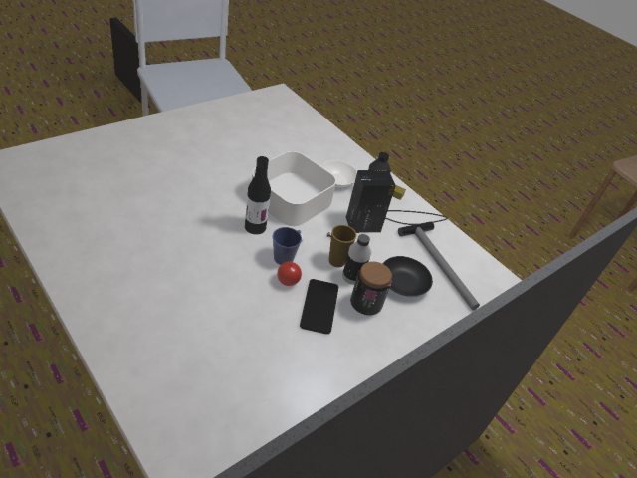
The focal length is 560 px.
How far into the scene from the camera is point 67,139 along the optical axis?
1.713m

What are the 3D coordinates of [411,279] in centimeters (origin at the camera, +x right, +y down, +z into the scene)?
(25.0, 10.8, 151.1)

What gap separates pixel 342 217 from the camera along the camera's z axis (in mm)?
1655

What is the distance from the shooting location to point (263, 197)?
145.9 centimetres

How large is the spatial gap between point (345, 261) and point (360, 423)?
0.669 m

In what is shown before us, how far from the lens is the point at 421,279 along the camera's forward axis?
1.510m

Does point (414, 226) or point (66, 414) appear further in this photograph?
point (66, 414)

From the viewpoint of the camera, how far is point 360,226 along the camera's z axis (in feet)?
5.250

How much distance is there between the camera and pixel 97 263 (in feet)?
4.550

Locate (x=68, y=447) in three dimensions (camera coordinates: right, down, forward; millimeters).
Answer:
(-775, 645, 1744)

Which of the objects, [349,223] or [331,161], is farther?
[331,161]

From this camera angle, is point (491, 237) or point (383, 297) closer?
point (383, 297)

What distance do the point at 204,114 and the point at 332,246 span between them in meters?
0.777

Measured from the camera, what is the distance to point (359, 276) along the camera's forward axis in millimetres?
1355

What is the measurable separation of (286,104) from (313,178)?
468 mm

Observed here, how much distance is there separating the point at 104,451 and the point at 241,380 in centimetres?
81.4

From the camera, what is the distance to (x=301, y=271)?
1418 millimetres
